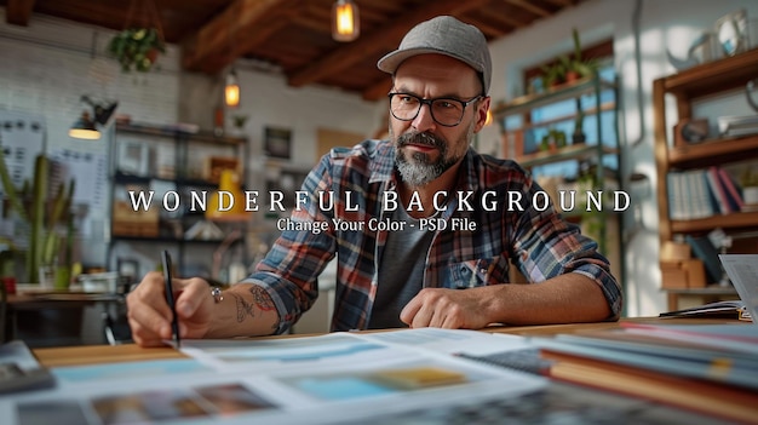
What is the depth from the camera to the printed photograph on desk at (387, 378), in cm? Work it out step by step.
Opposite edges: (275, 378), (498, 379)
True size across the view ~ 20.6 cm
Size in the image = sqrt((498 - 275)**2 + (379 - 378)**2) = 223 px
Focal length ~ 560 px
Depth = focal length * true size / size in the image = 560 * 20.6 / 223 = 51.7 cm
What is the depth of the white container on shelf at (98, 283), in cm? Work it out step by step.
Opposite edges: (79, 279), (117, 280)
True size across the view ~ 26.5 cm
Size in the image = sqrt((117 - 79)**2 + (280 - 279)**2) = 38 px
Depth = focal length * true size / size in the image = 560 * 26.5 / 38 = 390.5 cm
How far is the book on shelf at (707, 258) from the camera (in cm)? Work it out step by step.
Opposite edges: (687, 235), (719, 282)
True size across the view ~ 34.5 cm
Size in the image = sqrt((719 - 687)**2 + (282 - 235)**2) = 57 px
Depth = focal length * true size / size in the image = 560 * 34.5 / 57 = 338.9 cm
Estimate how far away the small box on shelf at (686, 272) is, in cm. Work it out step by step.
Opposite edges: (661, 274), (706, 274)
True size across the view ~ 28.1 cm
Size in the image = 706 - 661 = 45 px
Depth = focal length * true size / size in the image = 560 * 28.1 / 45 = 349.7 cm
